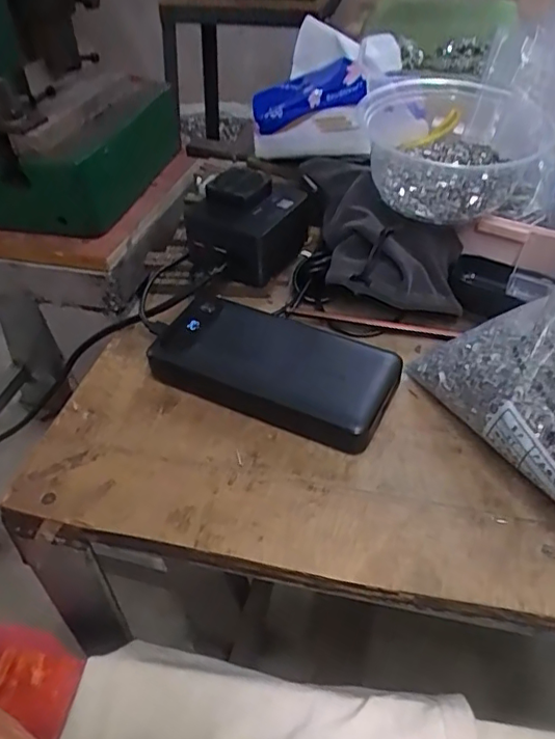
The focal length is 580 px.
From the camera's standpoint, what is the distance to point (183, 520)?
0.318 meters

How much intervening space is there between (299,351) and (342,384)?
0.039m

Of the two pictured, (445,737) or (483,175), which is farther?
(483,175)

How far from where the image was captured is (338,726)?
27.0 centimetres

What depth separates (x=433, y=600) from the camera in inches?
11.14

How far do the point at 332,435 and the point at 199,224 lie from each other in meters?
0.208

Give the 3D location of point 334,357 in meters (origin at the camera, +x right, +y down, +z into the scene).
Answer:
(0.036, -0.008, 0.372)

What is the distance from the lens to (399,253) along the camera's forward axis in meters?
0.422

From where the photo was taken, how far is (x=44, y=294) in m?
0.629

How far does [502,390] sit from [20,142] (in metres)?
0.489

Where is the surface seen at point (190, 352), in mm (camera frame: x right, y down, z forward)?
(-56, -11, 377)

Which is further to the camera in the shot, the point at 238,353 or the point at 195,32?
the point at 195,32

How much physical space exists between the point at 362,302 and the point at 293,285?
2.54 inches

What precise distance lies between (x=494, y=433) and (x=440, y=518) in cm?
5.5

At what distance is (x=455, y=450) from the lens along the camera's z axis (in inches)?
13.63

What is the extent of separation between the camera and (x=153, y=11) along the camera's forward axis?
82.35 inches

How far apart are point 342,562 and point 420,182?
0.295 metres

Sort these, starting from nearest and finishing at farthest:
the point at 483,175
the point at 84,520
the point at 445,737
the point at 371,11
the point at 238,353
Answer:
the point at 445,737 < the point at 84,520 < the point at 238,353 < the point at 483,175 < the point at 371,11

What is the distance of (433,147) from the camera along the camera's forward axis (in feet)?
1.578

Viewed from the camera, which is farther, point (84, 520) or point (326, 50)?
point (326, 50)

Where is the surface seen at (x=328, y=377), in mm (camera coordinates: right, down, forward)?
(32, 5, 360)

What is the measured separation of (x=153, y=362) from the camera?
1.259 feet

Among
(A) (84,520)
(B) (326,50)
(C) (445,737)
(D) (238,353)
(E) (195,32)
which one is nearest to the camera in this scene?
(C) (445,737)
